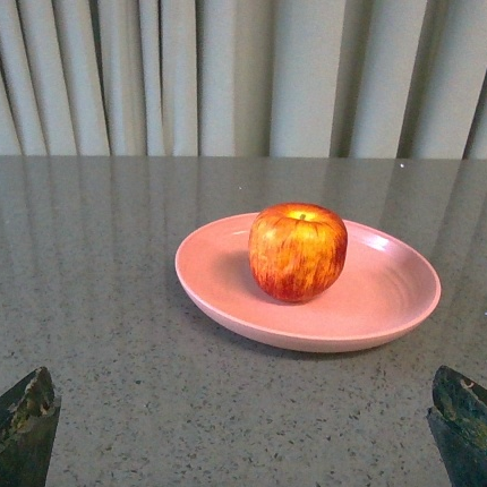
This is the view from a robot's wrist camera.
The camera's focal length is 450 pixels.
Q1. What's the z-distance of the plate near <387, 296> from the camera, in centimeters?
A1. approx. 33.7 cm

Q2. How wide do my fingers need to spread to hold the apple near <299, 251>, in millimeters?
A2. approx. 65 mm

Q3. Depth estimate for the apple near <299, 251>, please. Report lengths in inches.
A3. approx. 11.6 in

